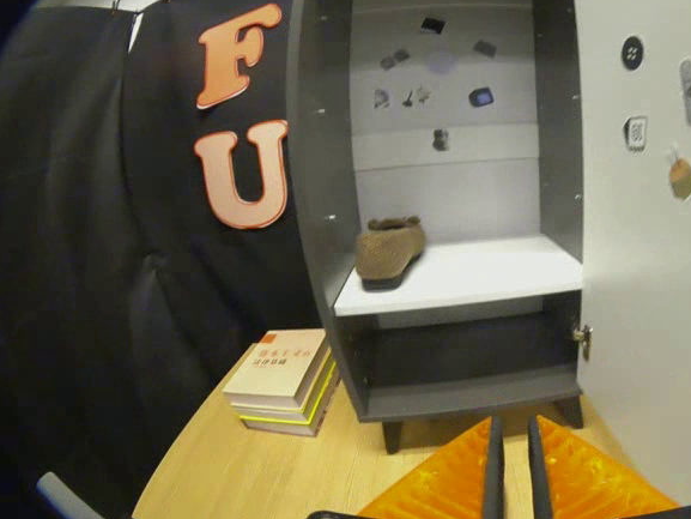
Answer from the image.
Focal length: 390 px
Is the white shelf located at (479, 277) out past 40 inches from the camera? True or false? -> False
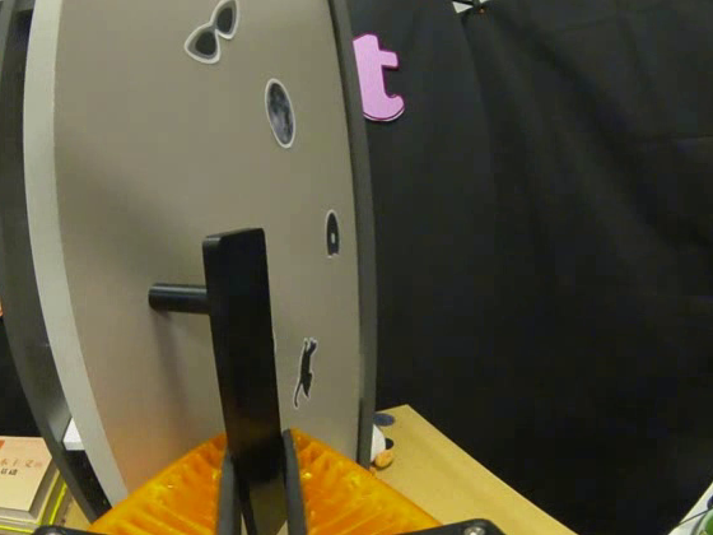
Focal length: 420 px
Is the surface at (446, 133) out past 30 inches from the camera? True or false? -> True
